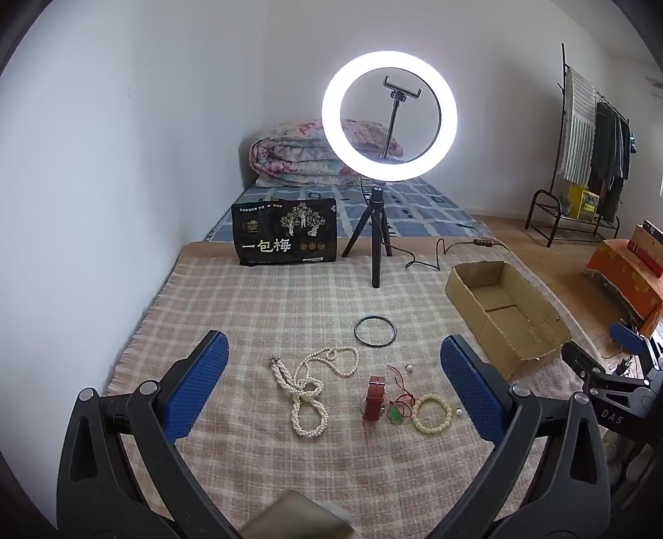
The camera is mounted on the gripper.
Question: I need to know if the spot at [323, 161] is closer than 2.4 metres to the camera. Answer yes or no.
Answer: yes

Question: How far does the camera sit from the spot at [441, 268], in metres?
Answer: 0.587 metres

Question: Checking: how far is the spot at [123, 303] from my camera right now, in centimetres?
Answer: 35.7 centimetres

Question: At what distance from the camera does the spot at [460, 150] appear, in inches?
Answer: 63.0 inches

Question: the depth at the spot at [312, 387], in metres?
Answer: 0.327 metres

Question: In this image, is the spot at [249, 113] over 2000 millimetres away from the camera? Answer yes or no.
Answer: no

